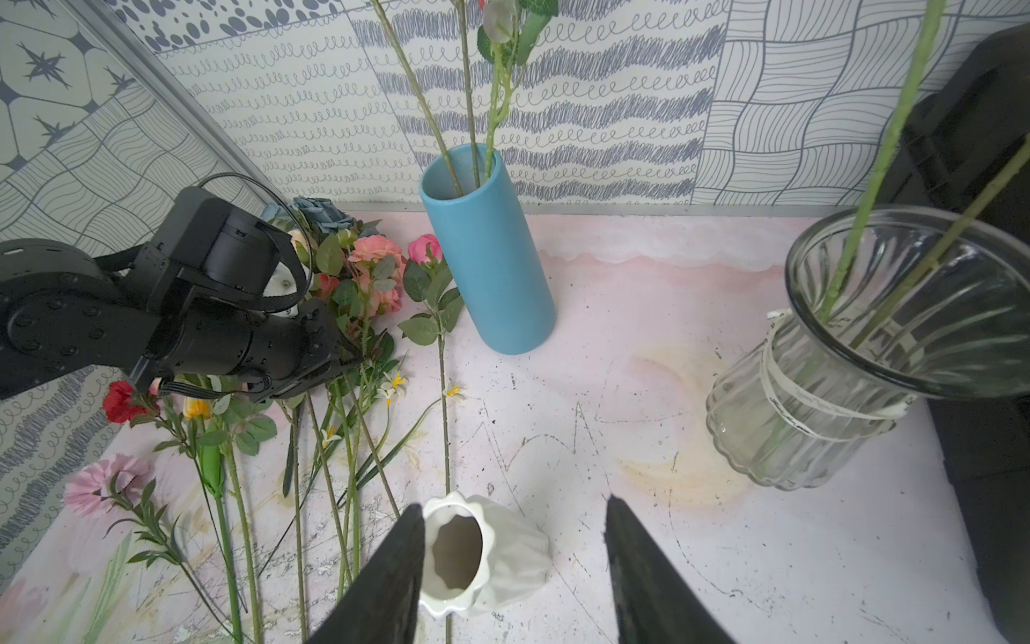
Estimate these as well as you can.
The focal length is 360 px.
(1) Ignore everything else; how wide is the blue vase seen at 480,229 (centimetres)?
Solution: 7.8 centimetres
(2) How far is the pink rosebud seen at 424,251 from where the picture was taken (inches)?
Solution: 19.8 inches
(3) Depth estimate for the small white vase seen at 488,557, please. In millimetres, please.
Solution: 176 millimetres
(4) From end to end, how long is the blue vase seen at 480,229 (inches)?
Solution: 8.4 inches
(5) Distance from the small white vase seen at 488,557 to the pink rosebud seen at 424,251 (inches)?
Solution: 15.6 inches
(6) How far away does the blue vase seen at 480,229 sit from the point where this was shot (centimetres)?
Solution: 28.8 centimetres
